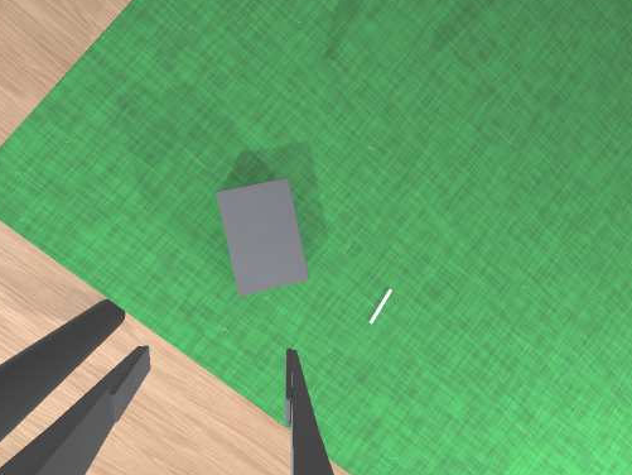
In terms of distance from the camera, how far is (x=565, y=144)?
1.688 ft

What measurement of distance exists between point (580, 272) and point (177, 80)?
0.572 meters

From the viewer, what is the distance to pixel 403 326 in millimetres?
471

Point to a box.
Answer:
(263, 235)

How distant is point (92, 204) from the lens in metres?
0.379

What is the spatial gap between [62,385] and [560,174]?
1253mm

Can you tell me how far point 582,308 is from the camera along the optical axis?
533 mm

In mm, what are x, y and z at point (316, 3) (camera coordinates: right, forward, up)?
(-2, 426, 272)

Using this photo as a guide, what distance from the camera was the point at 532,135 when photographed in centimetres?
50.2

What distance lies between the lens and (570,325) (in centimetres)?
53.0

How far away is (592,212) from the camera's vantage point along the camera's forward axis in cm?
52.9

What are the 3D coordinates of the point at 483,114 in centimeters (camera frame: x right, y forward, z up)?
(21.0, 48.4, 15.6)

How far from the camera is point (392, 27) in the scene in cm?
45.0

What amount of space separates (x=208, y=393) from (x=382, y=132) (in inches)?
37.97

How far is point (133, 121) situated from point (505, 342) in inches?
20.97
